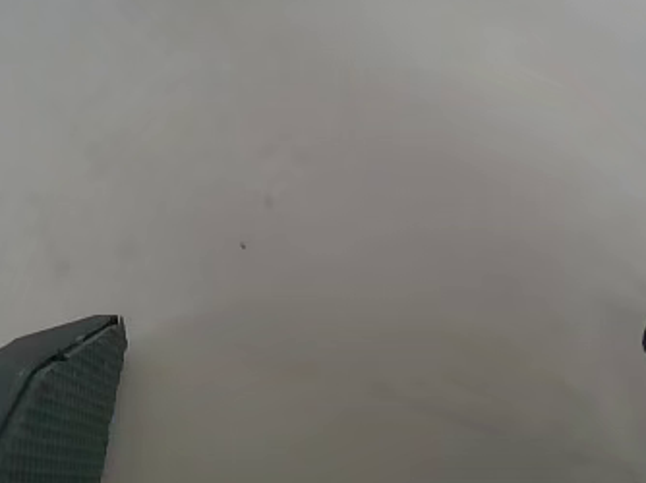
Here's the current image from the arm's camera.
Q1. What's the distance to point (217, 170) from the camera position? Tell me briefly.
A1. The distance between the lens and point (217, 170) is 0.128 m.

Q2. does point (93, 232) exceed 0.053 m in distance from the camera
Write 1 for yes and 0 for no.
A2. 1

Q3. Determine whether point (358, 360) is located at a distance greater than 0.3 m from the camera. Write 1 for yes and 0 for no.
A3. 0

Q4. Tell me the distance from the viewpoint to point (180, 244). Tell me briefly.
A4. Point (180, 244) has a depth from the camera of 0.118 m.

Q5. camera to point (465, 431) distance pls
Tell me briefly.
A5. The camera's distance to point (465, 431) comes out to 0.100 m.

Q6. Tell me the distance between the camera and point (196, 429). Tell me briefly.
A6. Point (196, 429) sits 0.100 m from the camera.

